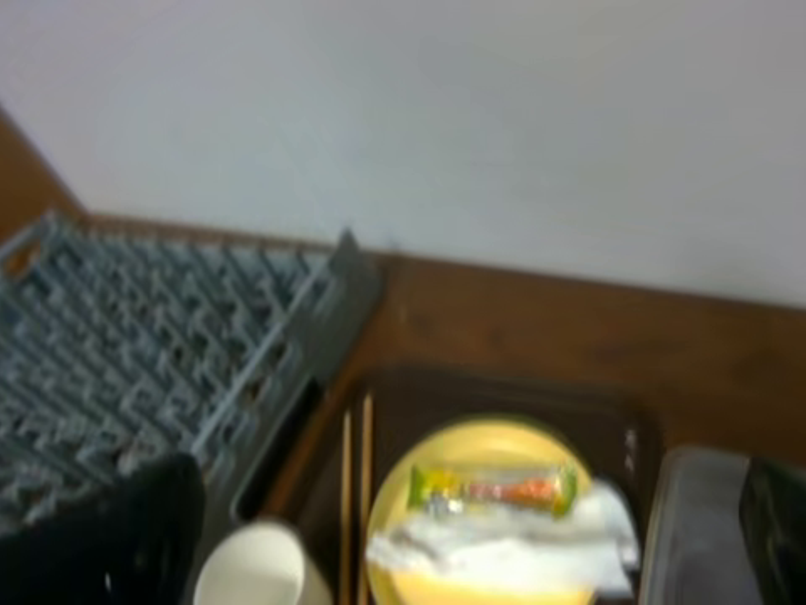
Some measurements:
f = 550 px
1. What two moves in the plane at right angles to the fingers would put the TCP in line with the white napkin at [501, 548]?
right by 2.5 centimetres; down by 26.5 centimetres
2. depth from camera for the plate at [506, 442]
48.1 centimetres
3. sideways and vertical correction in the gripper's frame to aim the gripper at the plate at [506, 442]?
right by 3.4 centimetres; down by 24.3 centimetres
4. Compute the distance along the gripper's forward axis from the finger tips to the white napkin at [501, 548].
22.0 centimetres
